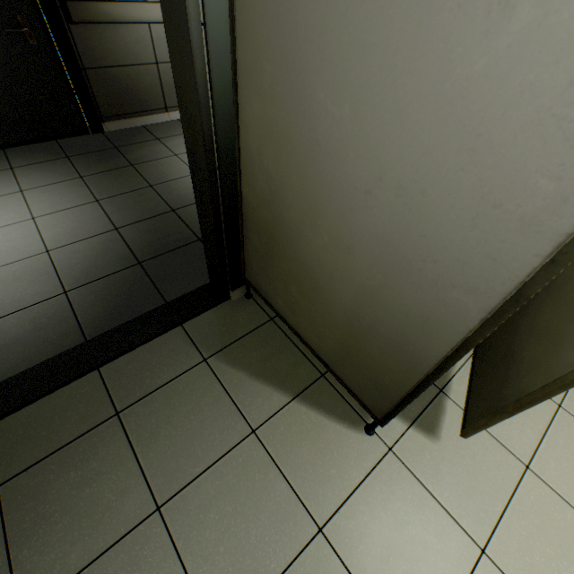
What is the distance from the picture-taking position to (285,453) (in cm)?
142

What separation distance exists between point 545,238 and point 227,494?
1489 mm

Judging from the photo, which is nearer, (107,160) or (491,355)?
(491,355)

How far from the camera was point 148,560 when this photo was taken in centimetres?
114

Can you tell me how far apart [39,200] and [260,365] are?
258cm

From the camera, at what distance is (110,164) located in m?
3.10

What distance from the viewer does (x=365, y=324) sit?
1.13 metres

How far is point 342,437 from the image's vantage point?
4.91 feet

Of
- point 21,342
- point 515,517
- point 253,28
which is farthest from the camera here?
point 21,342

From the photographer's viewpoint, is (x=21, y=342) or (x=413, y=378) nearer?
(x=413, y=378)

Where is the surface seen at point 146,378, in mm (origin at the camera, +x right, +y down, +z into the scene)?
(-788, 516, 1611)

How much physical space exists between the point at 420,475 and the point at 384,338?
2.80ft

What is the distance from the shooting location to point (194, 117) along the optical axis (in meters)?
1.17

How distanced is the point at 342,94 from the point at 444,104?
0.93 ft

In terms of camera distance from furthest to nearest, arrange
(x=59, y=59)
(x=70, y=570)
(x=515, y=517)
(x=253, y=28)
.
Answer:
(x=59, y=59) > (x=515, y=517) > (x=70, y=570) > (x=253, y=28)

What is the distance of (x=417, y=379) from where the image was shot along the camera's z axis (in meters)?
1.04

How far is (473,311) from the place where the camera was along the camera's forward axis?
0.75 metres

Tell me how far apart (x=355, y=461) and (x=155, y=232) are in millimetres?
2209

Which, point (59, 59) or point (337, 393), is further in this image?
point (59, 59)

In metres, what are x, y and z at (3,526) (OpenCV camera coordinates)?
(-1.16, 0.97, 1.17)

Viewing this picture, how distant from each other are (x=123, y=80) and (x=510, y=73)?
4.28 meters

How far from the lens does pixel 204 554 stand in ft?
3.82

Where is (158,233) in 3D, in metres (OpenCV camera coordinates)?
(-1.09, -0.45, 2.43)
